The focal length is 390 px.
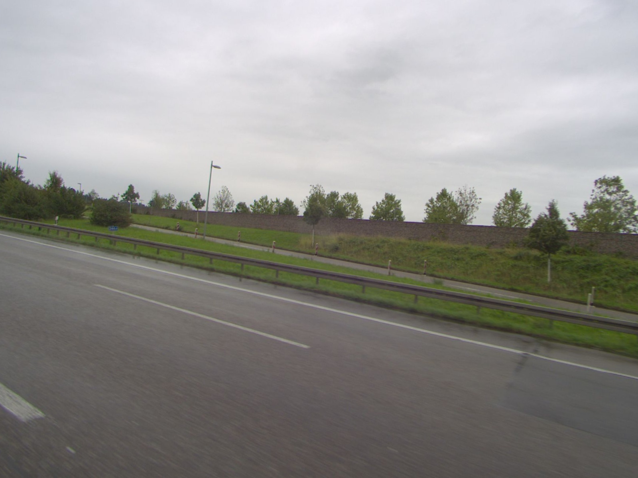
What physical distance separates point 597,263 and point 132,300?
2985 cm

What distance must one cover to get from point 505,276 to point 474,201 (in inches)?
450

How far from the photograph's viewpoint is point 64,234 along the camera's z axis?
26.1 m

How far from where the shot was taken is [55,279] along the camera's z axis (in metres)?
9.44

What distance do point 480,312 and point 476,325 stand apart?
32.7 inches

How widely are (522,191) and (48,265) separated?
58727 mm

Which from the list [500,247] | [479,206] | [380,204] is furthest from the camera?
[380,204]

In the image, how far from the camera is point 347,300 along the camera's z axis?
13482mm

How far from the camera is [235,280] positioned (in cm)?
1453

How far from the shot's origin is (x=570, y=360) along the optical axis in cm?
767

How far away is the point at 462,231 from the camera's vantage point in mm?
36183

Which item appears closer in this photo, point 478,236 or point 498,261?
point 498,261

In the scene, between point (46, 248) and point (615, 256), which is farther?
point (615, 256)

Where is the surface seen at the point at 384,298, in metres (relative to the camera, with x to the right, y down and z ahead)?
(2.22, 1.92, 13.07)

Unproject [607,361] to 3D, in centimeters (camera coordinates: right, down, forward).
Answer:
(593, 243, 788)

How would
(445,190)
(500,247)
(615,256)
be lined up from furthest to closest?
(445,190) > (500,247) > (615,256)

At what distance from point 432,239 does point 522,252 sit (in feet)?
29.2

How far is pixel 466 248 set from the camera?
110 feet

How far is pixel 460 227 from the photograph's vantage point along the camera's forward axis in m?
36.4

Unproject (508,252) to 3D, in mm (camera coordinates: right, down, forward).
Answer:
(15187, 1029, 31169)

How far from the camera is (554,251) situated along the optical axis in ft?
85.7

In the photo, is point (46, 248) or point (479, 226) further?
point (479, 226)

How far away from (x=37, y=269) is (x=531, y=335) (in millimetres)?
13357
